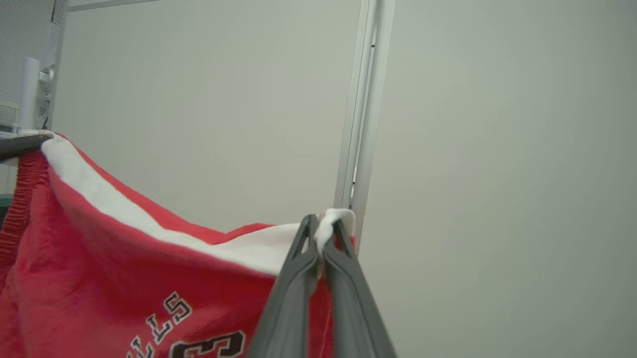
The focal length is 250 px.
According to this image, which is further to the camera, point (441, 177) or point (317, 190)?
point (317, 190)

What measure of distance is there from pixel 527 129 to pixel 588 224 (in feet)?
0.702

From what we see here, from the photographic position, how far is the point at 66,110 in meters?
0.841

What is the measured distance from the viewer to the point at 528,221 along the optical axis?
0.473 meters

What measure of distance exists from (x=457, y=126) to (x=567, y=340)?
476 millimetres

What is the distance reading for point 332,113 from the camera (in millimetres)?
578

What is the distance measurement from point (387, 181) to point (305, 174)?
19.4 cm

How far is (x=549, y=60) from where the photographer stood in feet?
1.502

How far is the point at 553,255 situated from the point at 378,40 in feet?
1.880

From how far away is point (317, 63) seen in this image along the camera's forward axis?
1.919 ft

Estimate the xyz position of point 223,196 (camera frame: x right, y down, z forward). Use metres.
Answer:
(-0.253, -0.005, 0.663)

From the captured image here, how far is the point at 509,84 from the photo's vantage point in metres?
0.480

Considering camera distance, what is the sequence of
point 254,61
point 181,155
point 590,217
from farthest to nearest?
point 181,155, point 254,61, point 590,217

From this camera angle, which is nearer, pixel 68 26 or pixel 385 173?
pixel 385 173

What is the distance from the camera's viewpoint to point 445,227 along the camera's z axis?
51.8 centimetres

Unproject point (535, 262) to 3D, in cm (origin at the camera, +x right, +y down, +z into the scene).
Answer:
(43.1, 12.7, 46.9)

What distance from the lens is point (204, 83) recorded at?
2.216 feet
